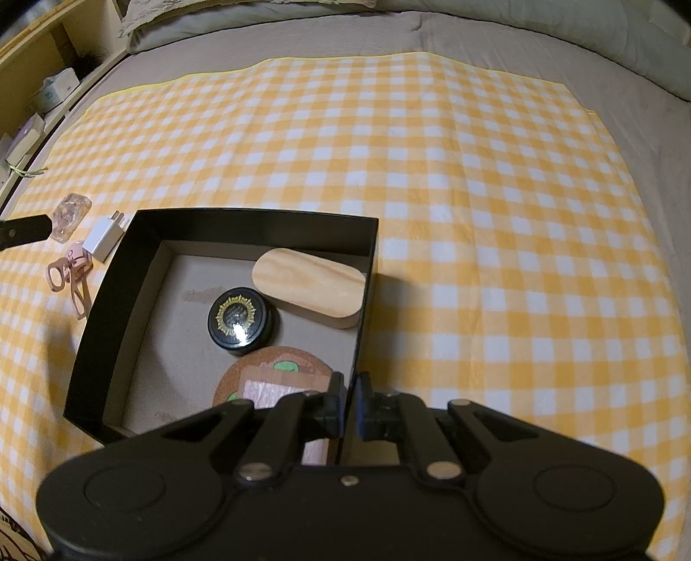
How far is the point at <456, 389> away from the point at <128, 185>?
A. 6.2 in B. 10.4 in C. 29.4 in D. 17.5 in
D. 17.5 in
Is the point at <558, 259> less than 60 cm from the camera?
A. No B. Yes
B. Yes
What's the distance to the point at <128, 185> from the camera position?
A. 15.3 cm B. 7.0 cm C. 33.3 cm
C. 33.3 cm
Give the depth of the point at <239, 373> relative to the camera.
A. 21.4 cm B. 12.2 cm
A. 21.4 cm
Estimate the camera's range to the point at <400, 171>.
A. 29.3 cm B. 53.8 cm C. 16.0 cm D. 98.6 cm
A. 29.3 cm
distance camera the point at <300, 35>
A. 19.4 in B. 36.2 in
A. 19.4 in
